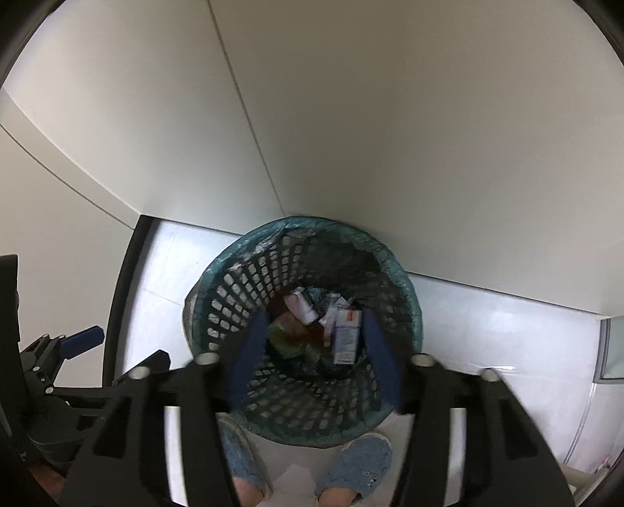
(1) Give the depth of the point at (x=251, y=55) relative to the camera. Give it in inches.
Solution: I'd estimate 3.9in.
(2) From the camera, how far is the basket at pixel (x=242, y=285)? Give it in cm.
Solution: It's roughly 34.5cm from the lens.
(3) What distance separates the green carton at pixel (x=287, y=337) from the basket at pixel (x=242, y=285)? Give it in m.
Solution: I'd say 0.171m.
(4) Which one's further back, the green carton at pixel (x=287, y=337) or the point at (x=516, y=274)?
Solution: It's the green carton at pixel (x=287, y=337).
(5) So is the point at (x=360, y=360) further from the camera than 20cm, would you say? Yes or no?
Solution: Yes
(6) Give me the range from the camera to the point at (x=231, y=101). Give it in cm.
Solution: Somewhere near 14.0cm.
